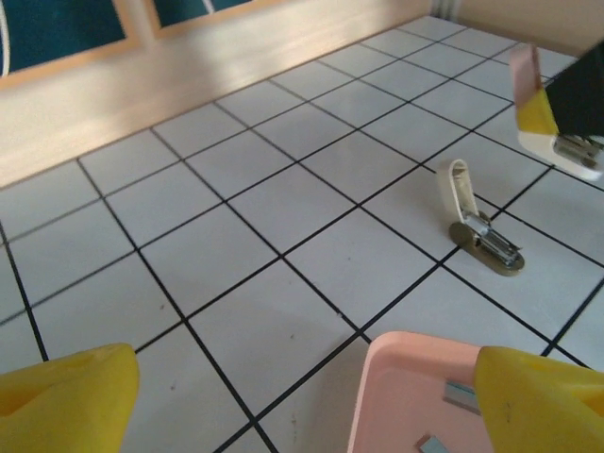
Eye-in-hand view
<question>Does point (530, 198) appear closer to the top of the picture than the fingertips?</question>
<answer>yes</answer>
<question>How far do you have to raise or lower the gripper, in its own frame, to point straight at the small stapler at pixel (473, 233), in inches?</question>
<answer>down 3.0 inches</answer>
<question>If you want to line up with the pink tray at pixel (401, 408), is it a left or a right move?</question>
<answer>right</answer>
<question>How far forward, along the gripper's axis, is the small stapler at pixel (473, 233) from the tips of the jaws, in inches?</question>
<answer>8.6 inches</answer>
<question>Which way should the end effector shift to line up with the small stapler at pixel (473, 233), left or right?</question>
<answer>right</answer>
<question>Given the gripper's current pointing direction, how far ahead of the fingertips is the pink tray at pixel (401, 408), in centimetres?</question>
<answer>9.9 centimetres</answer>
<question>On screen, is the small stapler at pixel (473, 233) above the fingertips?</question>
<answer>yes</answer>
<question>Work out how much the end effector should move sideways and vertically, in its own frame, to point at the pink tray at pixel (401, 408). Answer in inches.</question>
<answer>right 2.6 inches, down 5.7 inches</answer>
